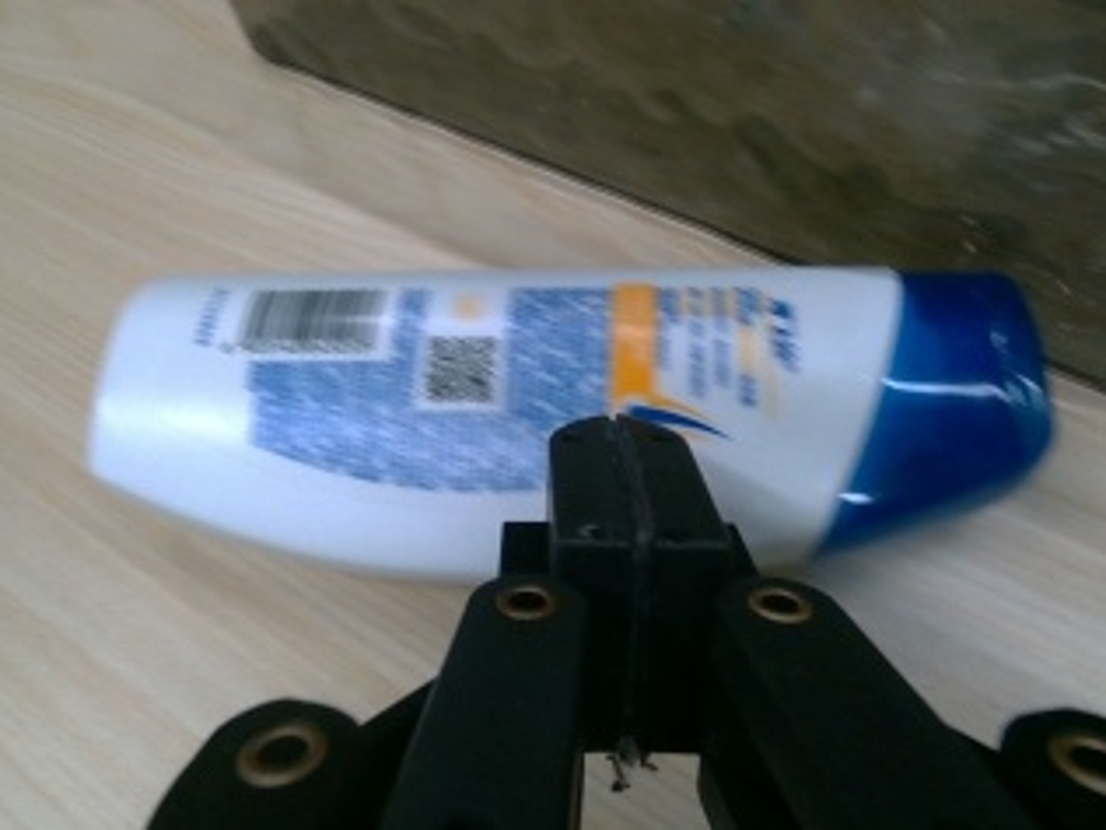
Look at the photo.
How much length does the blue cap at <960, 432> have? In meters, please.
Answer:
0.045 m
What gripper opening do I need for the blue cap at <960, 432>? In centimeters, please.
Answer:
2.8 cm
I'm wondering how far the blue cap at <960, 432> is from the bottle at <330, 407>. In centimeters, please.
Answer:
10.6 cm
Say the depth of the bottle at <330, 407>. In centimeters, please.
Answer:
13.4 cm
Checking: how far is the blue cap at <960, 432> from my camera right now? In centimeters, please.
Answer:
12.3 cm
